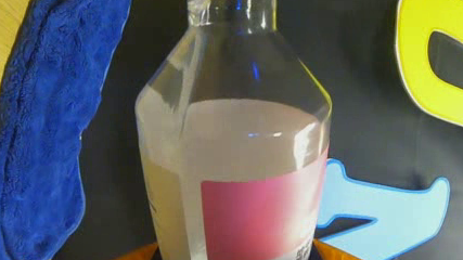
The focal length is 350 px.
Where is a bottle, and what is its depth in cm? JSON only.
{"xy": [233, 105], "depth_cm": 8.3}
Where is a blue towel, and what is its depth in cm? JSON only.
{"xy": [30, 199], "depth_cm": 25.2}
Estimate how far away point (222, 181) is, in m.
0.082
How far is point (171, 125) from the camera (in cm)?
8.4
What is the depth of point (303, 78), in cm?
9.5
